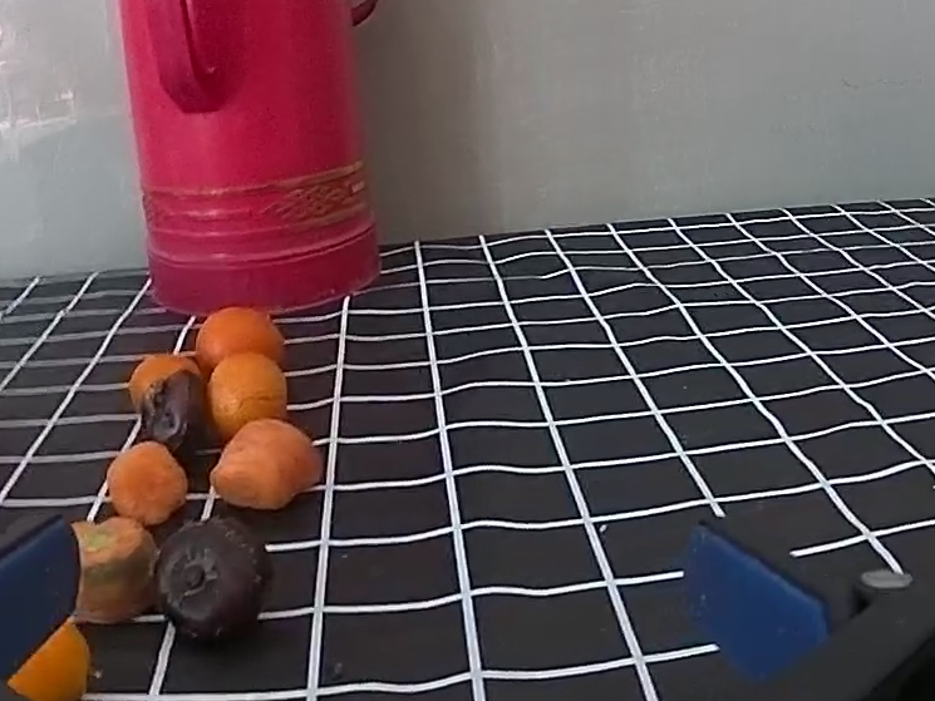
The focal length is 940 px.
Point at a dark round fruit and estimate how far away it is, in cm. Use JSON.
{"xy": [208, 562], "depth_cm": 26.8}
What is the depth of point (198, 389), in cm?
38.0
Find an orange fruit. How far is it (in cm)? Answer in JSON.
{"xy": [244, 393], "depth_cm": 37.6}
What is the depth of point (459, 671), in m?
0.24
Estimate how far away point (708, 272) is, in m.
0.55
